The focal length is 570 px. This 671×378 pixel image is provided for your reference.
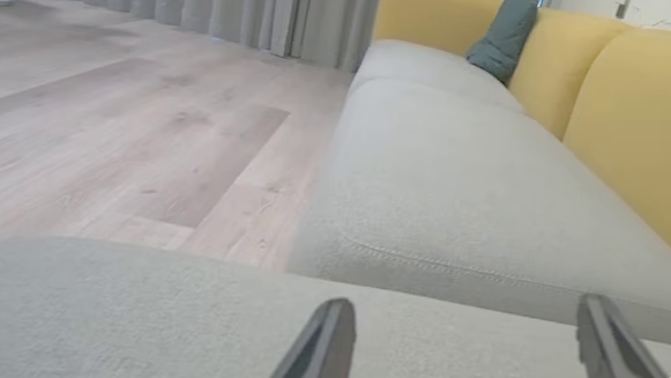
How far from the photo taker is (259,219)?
142.2 centimetres

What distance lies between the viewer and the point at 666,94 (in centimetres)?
104.3

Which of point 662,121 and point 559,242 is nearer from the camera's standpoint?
point 559,242

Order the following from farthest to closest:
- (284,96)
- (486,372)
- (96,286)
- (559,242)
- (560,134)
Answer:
1. (284,96)
2. (560,134)
3. (559,242)
4. (96,286)
5. (486,372)

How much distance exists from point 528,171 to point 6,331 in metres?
0.78

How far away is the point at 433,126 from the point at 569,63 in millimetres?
848

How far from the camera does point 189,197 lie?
1468mm

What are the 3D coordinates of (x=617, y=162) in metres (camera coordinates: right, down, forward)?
(0.621, -0.067, 1.182)

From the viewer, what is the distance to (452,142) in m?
1.00

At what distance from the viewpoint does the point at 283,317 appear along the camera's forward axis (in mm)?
394

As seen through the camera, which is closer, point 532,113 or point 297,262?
point 297,262

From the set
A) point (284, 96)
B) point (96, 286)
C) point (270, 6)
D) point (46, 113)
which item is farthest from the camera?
point (270, 6)

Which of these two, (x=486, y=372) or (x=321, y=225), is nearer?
(x=486, y=372)

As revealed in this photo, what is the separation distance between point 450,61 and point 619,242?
169.3 centimetres

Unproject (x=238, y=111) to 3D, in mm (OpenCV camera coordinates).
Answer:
(-349, -283, 2307)

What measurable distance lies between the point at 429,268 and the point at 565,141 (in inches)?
44.14

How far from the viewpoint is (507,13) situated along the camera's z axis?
242.1 centimetres

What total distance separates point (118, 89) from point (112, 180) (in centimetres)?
86.4

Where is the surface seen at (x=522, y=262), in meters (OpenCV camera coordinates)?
(0.215, 0.084, 0.628)

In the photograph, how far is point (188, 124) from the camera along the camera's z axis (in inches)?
79.74

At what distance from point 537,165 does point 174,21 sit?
3258mm

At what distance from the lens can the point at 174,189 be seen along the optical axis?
59.33 inches

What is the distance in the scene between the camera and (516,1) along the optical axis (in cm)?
239.8
